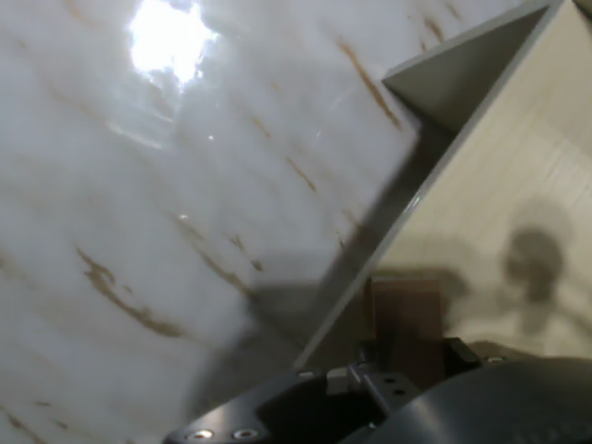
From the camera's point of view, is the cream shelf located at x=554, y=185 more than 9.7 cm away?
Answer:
Yes
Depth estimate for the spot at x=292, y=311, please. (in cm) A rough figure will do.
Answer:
~49 cm
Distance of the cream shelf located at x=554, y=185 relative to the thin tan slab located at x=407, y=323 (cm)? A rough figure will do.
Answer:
~11 cm
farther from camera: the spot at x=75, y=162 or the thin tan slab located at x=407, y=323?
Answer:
The spot at x=75, y=162
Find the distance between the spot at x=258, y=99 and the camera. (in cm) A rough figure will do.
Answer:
~47 cm
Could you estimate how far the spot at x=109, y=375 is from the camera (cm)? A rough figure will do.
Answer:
~48 cm
